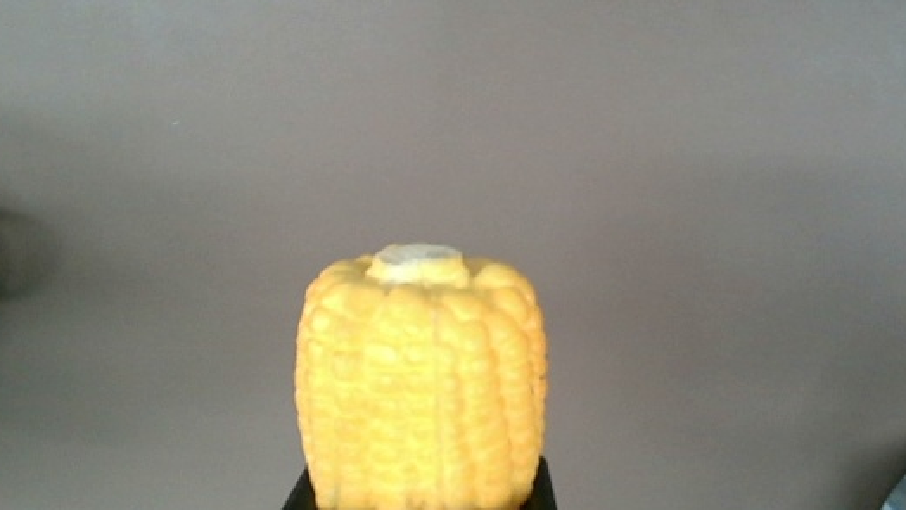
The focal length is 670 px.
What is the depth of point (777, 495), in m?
0.520
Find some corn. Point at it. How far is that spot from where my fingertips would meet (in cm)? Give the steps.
Where the fingertips would meet: pixel (432, 495), depth: about 16.4 cm
Corn: pixel (421, 348), depth: about 11.6 cm
Ahead = object depth - fingertip depth = 11.6 - 16.4 = -4.8 cm
Right of the fingertips: about 0.1 cm
Down from the fingertips: about -4.3 cm
Total distance = sqrt(ahead^2 + right^2 + down^2) = sqrt((-4.8)^2 + 0.1^2 + (-4.3)^2) = 6.4 cm
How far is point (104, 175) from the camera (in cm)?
47.5
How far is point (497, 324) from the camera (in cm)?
12.2
